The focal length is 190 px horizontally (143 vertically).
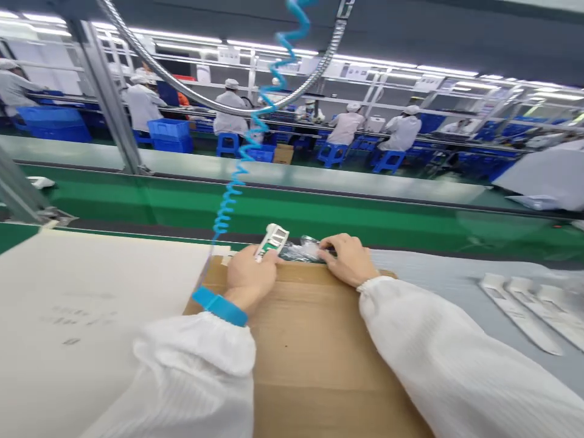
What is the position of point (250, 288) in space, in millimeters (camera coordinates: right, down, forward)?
(-50, 110, 224)

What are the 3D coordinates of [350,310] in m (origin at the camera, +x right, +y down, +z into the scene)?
(0.087, 0.184, 0.307)

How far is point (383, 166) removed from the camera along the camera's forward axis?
3716mm

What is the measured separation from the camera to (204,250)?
35.4 cm

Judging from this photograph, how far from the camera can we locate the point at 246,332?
0.205 meters

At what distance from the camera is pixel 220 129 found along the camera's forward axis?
297.6cm

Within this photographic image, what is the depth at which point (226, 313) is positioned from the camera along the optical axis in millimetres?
200

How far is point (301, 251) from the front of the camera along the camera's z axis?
40.4 centimetres

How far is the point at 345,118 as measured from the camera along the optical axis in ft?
10.103

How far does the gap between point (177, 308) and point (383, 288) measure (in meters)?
0.290

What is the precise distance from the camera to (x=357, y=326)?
28.7 centimetres

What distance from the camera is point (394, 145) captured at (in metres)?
3.514

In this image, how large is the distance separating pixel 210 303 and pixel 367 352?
8.50 inches

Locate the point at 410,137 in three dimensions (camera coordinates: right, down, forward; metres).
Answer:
(1.813, -1.674, 3.219)
